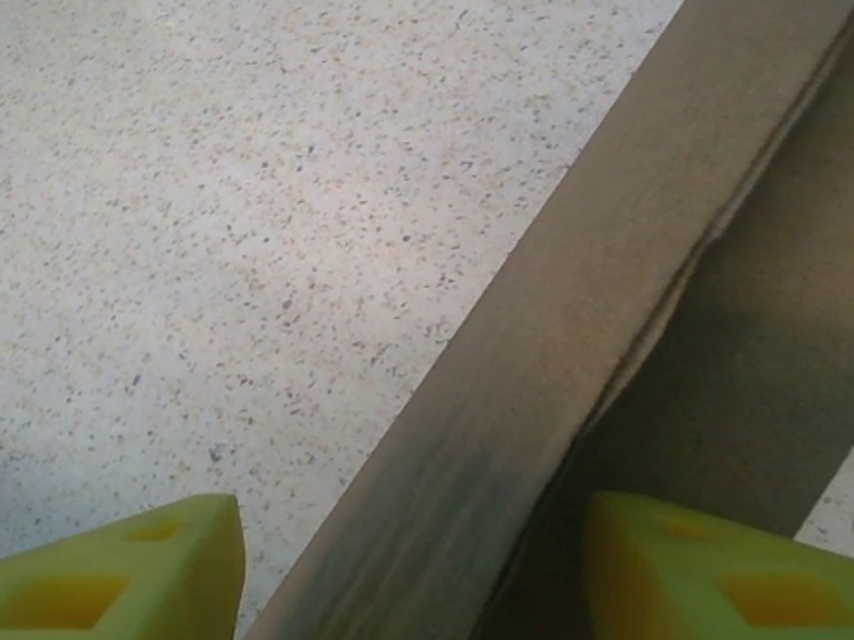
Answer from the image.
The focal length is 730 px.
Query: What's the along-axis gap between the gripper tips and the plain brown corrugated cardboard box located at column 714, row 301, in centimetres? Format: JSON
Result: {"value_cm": 1.8}
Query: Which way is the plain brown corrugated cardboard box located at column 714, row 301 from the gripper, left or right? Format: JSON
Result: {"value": "right"}
